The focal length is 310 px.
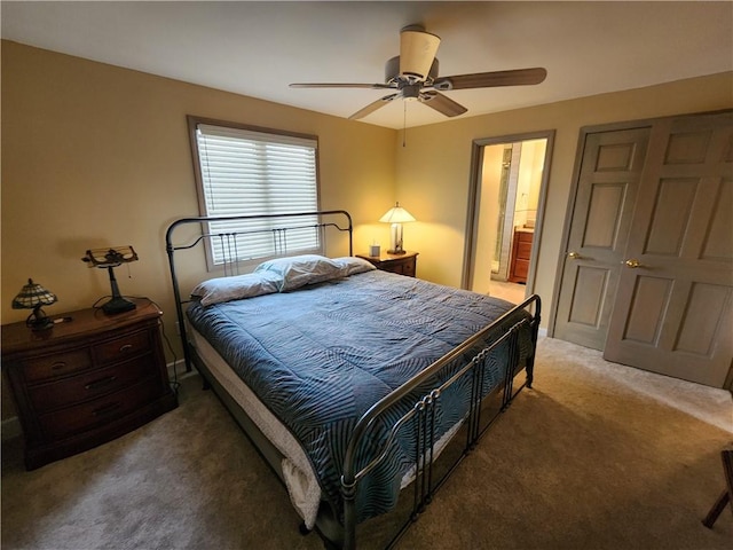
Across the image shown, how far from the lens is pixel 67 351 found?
6.01 feet

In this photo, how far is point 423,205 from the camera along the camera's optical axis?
434 cm

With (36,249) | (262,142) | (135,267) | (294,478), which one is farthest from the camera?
(262,142)

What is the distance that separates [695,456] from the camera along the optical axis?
6.17ft

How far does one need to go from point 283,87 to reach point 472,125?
7.30 ft

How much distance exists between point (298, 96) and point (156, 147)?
1.31 m

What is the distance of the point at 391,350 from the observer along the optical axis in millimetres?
1699

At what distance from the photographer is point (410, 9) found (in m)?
1.56

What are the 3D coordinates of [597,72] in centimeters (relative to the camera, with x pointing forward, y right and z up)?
(234, 175, 154)

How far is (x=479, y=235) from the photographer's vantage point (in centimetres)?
413

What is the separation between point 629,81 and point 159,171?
12.7ft

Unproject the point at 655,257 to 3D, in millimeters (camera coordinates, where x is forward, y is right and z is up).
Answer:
(2611, 2453, 151)

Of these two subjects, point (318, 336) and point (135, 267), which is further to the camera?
point (135, 267)

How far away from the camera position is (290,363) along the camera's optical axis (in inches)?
61.9

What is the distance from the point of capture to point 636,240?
268cm

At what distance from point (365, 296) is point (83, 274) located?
2098 millimetres

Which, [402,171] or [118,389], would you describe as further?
[402,171]

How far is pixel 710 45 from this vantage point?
189 centimetres

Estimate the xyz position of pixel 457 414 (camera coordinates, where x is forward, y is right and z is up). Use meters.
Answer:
(1.62, 0.48, -0.73)

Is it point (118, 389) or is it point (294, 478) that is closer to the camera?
point (294, 478)

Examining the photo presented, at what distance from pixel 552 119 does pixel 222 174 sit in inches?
129

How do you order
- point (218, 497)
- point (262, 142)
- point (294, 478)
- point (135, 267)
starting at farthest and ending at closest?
point (262, 142) → point (135, 267) → point (218, 497) → point (294, 478)

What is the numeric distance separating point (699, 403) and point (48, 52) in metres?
5.17
